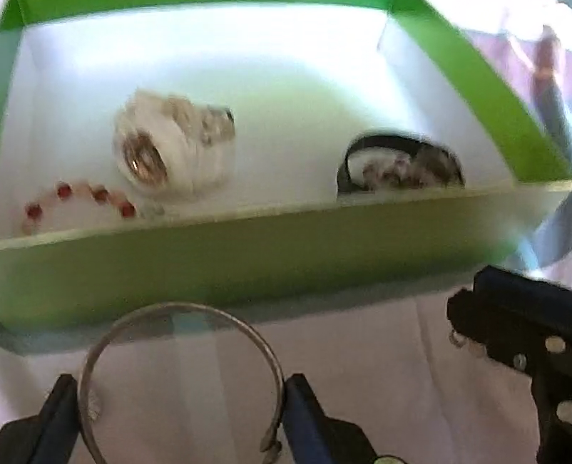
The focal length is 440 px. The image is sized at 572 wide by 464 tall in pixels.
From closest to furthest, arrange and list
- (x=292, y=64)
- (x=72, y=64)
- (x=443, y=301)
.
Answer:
1. (x=443, y=301)
2. (x=72, y=64)
3. (x=292, y=64)

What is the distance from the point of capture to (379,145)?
0.249 metres

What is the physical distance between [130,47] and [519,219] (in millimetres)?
265

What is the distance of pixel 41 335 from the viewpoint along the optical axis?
0.165m

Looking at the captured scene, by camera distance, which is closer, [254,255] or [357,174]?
[254,255]

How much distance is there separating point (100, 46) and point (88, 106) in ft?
0.179

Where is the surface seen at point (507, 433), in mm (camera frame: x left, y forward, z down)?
(-120, 188, 96)

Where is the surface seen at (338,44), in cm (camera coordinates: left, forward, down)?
(-4.8, 32.8, -14.8)

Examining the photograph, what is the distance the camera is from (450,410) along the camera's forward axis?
18.8cm

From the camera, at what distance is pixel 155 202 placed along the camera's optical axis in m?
0.215

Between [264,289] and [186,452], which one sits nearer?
[186,452]

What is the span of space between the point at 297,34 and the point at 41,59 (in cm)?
18.7

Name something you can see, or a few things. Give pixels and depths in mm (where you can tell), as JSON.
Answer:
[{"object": "silver bangle", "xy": [182, 407]}, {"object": "green box", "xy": [252, 261], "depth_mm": 161}, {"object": "red bead bracelet", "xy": [77, 200]}]

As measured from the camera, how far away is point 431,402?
18.9 cm

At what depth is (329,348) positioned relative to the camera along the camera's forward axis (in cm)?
19.2

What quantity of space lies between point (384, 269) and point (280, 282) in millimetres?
53

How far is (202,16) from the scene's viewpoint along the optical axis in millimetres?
276

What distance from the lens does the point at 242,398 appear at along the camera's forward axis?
0.171 metres
